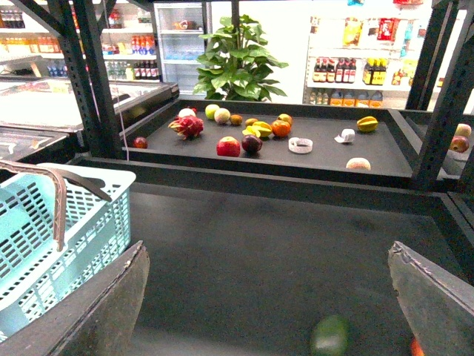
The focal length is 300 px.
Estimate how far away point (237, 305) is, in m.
0.59
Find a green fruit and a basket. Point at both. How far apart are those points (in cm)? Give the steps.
Green fruit: pixel (329, 334), depth ~ 48.1 cm
Basket: pixel (74, 237), depth ~ 47.4 cm
Difference across the image ~ 44.5 cm
Depth difference = 48.1 - 47.4 = 0.7 cm
Distance = sqrt(difference across the image**2 + depth difference**2) = sqrt(44.5**2 + 0.7**2) = 44.5 cm
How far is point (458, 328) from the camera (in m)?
0.07
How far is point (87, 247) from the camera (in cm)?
53.5
